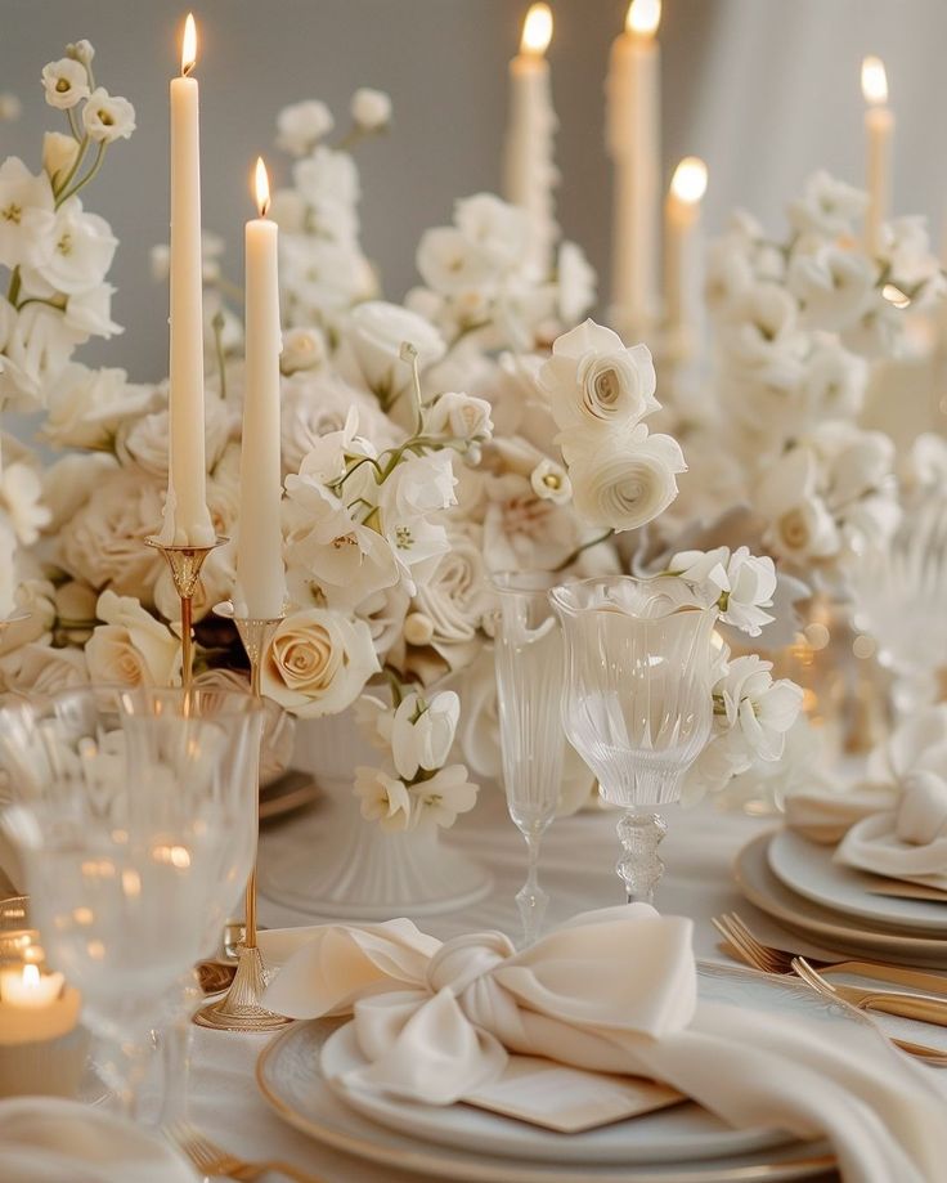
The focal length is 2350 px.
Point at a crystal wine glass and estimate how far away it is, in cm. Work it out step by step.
Location: (529, 721)
Opposite edges: (526, 574), (534, 940)
Apparent size = √((534 − 526)² + (940 − 574)²) = 366 px
Real size ≈ 18.6 cm
Depth = focal length × real size ÷ apparent size = 2350 × 18.6 ÷ 366 = 119.4 cm
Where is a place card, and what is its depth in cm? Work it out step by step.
Location: (569, 1094)
Opposite edges: (466, 1097), (682, 1099)
Apparent size = √((682 − 466)² + (1099 − 1097)²) = 216 px
Real size ≈ 9.0 cm
Depth = focal length × real size ÷ apparent size = 2350 × 9.0 ÷ 216 = 97.9 cm
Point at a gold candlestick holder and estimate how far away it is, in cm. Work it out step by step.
Location: (248, 951)
Opposite edges: (241, 1029), (256, 619)
Apparent size = √((256 − 241)² + (1029 − 619)²) = 410 px
Real size ≈ 19.9 cm
Depth = focal length × real size ÷ apparent size = 2350 × 19.9 ÷ 410 = 114.1 cm
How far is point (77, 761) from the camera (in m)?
0.995
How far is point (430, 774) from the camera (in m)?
1.264
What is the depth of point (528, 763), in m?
1.201
